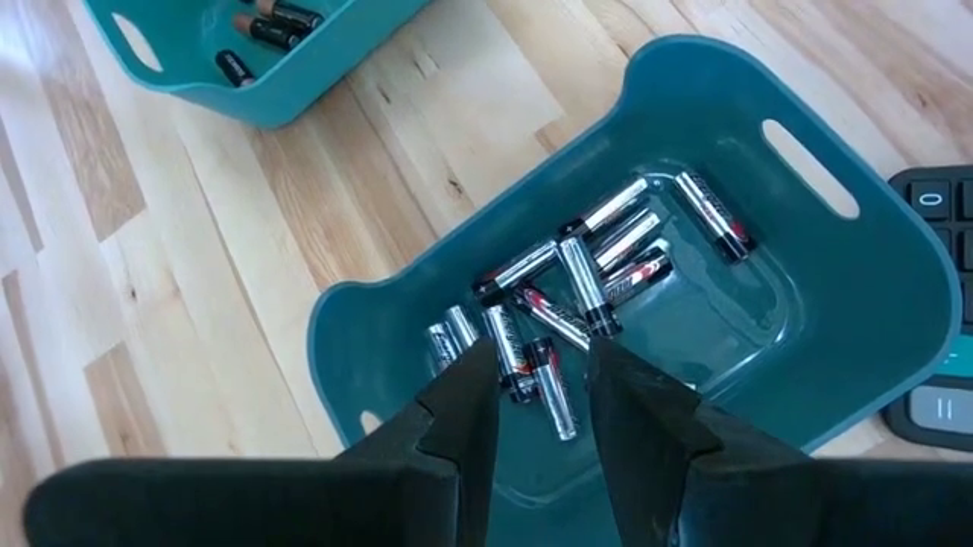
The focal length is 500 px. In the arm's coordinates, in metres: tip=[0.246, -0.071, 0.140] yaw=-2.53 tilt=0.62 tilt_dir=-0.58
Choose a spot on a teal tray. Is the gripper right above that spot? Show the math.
Teal tray: at (788, 328)
Spot straight below the gripper: (592, 377)
Gap right in the image ≈ 0.088 m
Gap up in the image ≈ 0.020 m
Image right, in the arm's axes = (cos(yaw), sin(yaw)) = (cos(-2.53), sin(-2.53)) = (-0.819, -0.574)
Image up, in the arm's axes = (-sin(yaw), cos(yaw)) = (0.574, -0.819)
Move = gap right × image right + gap up × image up = 0.088 × (-0.819, -0.574) + 0.020 × (0.574, -0.819) = (-0.061, -0.067) m
Goal = tip + move = (0.246, -0.071) + (-0.061, -0.067) = (0.185, -0.138) m
Length of the move = √((-0.061)² + (-0.067)²) = 0.091 m
Lined up (within 0.02 m)? 0.091 ≥ 0.02, so no
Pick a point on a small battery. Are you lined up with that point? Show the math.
Small battery: at (541, 354)
Spot straight below the gripper: (592, 377)
Gap right in the image ≈ -0.023 m
Gap up in the image ≈ 0.010 m
Image right, in the arm's axes = (cos(yaw), sin(yaw)) = (cos(-2.53), sin(-2.53)) = (-0.819, -0.574)
Image up, in the arm's axes = (-sin(yaw), cos(yaw)) = (0.574, -0.819)
Move = gap right × image right + gap up × image up = -0.023 × (-0.819, -0.574) + 0.010 × (0.574, -0.819) = (0.025, 0.005) m
Goal = tip + move = (0.246, -0.071) + (0.025, 0.005) = (0.271, -0.066) m
Length of the move = √(0.025² + 0.005²) = 0.025 m
Lined up (within 0.02 m)? 0.025 ≥ 0.02, so no
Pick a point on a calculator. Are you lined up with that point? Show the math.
Calculator: at (931, 417)
Spot straight below the gripper: (592, 377)
Gap right in the image ≈ 0.133 m
Gap up in the image ≈ -0.018 m
Image right, in the arm's axes = (cos(yaw), sin(yaw)) = (cos(-2.53), sin(-2.53)) = (-0.819, -0.574)
Image up, in the arm's axes = (-sin(yaw), cos(yaw)) = (0.574, -0.819)
Move = gap right × image right + gap up × image up = 0.133 × (-0.819, -0.574) + (-0.018) × (0.574, -0.819) = (-0.119, -0.062) m
Goal = tip + move = (0.246, -0.071) + (-0.119, -0.062) = (0.127, -0.133) m
Length of the move = √((-0.119)² + (-0.062)²) = 0.134 m
Lined up (within 0.02 m)? 0.134 ≥ 0.02, so no
